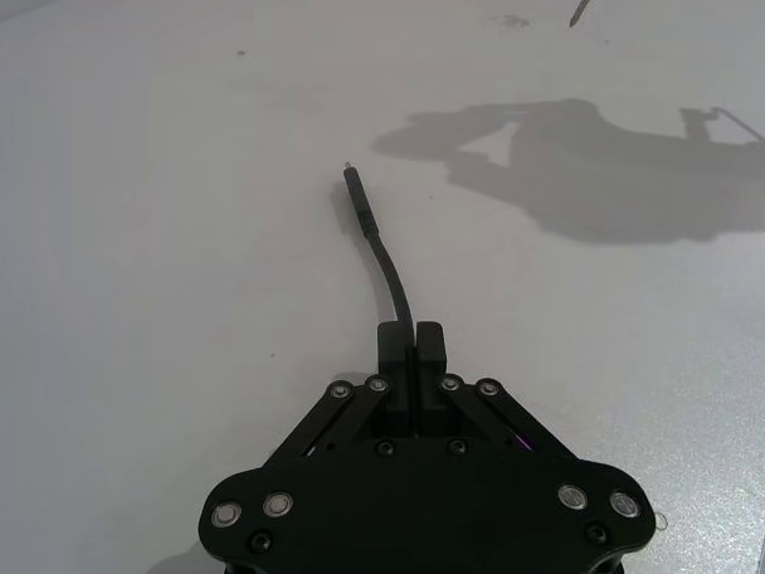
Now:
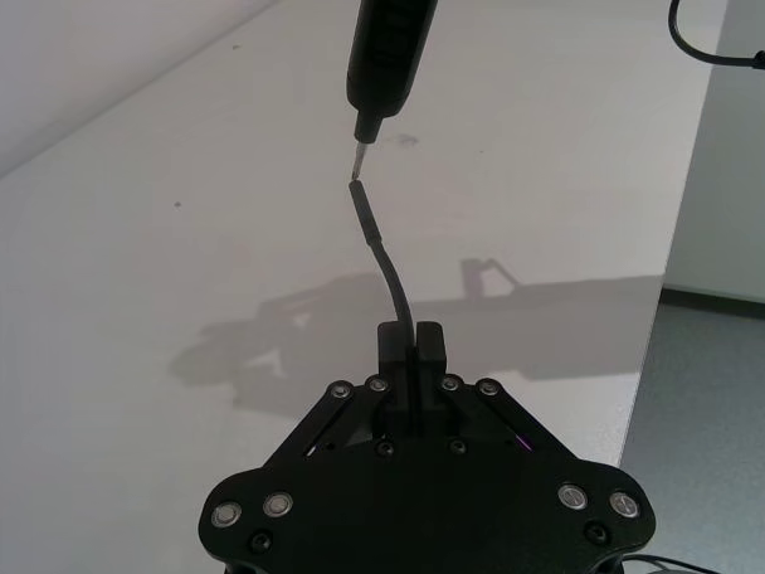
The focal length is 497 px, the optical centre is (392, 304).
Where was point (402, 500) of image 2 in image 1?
on the gripper
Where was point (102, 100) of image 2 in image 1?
out of view
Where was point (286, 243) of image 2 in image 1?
[373, 106]
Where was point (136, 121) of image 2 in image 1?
out of view
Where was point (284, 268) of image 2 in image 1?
[370, 130]
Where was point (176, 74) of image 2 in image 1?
out of view
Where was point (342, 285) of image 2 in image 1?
[438, 154]
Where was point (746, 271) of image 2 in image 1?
out of view
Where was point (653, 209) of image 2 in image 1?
out of view
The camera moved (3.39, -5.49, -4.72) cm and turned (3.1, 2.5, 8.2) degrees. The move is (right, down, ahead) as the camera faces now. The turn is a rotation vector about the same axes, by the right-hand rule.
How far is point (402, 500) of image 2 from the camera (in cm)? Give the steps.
In image 1: it moves with the camera, so can't triangulate
Depth by eye: about 10.6 cm
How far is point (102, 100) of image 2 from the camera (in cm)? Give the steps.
In image 1: out of view, so can't triangulate
Depth by eye: about 51.6 cm
